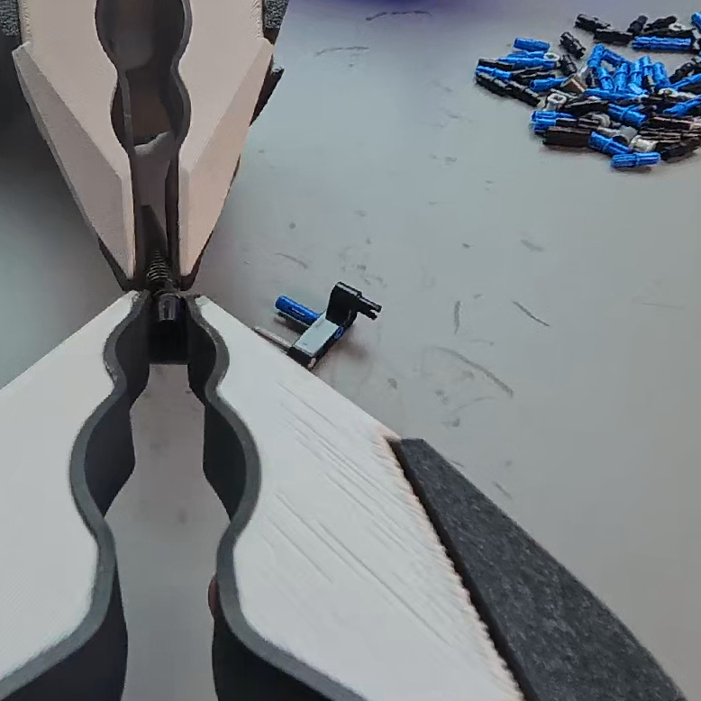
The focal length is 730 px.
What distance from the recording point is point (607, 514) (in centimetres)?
21.7

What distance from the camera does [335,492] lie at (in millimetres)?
89

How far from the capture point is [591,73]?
1.197ft

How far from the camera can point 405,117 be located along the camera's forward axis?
338mm

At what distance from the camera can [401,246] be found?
11.07 inches

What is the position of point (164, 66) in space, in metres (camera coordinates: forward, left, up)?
(0.227, 0.061, 0.091)

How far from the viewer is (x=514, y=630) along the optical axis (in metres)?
0.077

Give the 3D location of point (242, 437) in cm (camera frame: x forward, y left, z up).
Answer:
(9.7, 1.5, -1.2)

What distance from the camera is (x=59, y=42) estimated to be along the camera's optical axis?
16.6 cm

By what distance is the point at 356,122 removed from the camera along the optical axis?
0.332 meters

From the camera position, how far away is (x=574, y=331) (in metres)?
0.263
